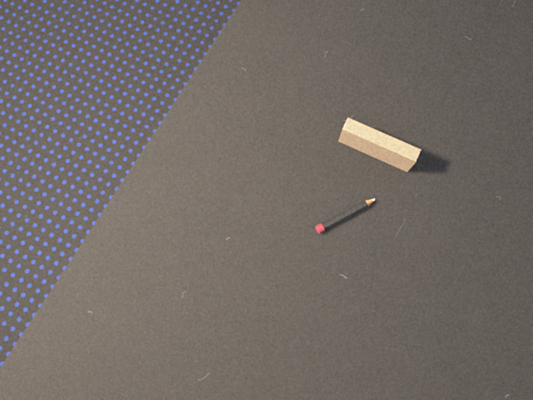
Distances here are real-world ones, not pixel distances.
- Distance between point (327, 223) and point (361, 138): 0.119 metres
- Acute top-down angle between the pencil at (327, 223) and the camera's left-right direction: 28 degrees
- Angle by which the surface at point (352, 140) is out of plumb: 0 degrees
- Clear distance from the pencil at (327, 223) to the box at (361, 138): 0.055 metres
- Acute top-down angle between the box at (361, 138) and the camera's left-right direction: 26 degrees
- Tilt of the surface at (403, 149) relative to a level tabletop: 1 degree
